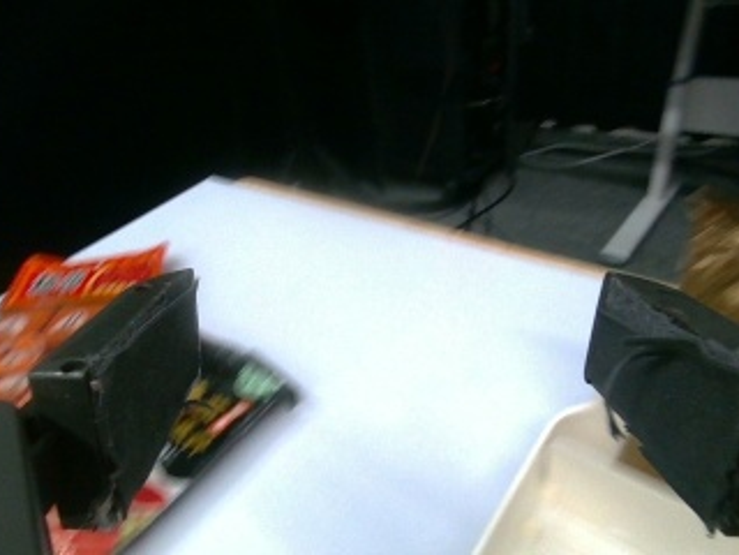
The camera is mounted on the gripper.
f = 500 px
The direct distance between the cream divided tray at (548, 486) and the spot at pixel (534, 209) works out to 61.1 inches.
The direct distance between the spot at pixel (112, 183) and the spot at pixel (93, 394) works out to 52.7 inches.
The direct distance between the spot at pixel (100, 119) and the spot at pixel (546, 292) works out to 45.2 inches.
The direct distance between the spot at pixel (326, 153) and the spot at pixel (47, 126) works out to 34.1 inches.
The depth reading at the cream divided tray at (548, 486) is 10.9 inches.
